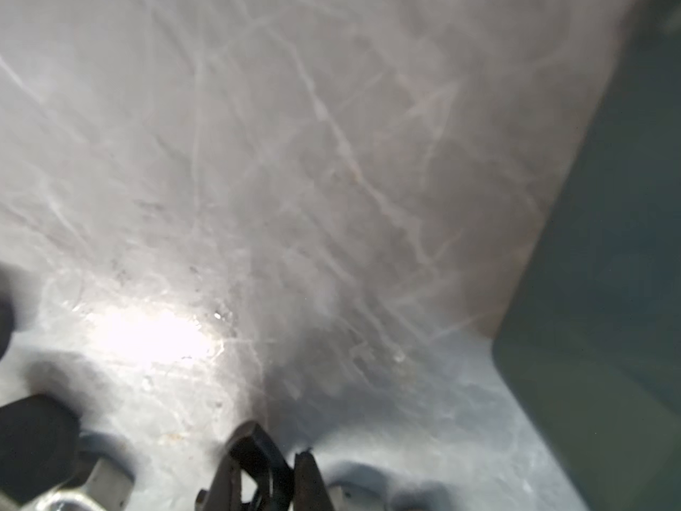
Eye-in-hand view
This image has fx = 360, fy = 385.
- true distance point column 39, row 269 to the black hex nut at column 258, row 443 (m): 0.068
- farther-by point column 534, row 472 vs point column 117, row 158 (m): 0.038
- Euclidean distance point column 177, row 409 to the worktop at column 266, row 121 (m): 0.076
- point column 365, row 384 to point column 534, row 472 straight line (m): 0.053
- farther from lens, point column 177, row 409 or the worktop at column 266, row 121: point column 177, row 409
- straight-line distance point column 117, row 158 to point column 552, row 12 (m): 0.086
